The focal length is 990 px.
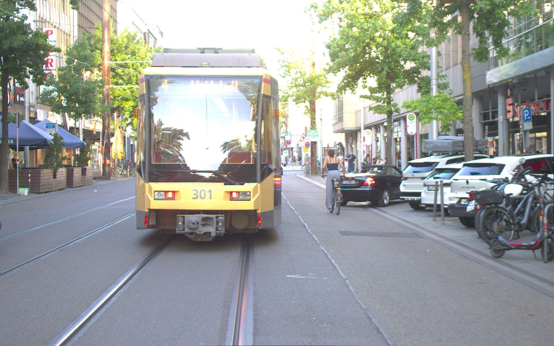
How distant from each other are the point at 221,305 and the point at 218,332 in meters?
1.56

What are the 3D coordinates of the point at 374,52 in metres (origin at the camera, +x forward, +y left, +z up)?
(37.89, -3.82, 4.44)

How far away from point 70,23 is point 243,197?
58.6m

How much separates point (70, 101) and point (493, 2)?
118 ft

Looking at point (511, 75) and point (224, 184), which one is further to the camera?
point (511, 75)

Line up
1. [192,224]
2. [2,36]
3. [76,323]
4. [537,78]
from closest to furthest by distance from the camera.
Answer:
[76,323] → [192,224] → [537,78] → [2,36]

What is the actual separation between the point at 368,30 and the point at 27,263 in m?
24.1

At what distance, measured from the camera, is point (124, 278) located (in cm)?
1265

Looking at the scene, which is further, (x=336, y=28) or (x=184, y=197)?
(x=336, y=28)

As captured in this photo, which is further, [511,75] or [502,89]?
[502,89]

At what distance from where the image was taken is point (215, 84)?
633 inches

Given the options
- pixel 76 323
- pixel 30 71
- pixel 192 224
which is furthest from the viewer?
pixel 30 71

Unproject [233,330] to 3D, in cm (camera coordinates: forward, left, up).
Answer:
(888, 38, -144)

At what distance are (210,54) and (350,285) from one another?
6.09 metres

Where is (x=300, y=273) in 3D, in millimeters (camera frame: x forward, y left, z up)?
(12973, -330, -1354)

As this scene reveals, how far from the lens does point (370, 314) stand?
9.76 meters

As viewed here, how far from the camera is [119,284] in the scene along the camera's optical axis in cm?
1201

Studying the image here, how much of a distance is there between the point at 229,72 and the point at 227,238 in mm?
2693

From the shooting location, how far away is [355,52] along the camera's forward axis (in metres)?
37.1

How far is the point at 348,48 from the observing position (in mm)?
36896

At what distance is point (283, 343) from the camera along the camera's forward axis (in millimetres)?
8244

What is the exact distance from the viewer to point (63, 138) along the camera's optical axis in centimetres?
4334

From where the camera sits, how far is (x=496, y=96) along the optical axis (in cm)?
4126
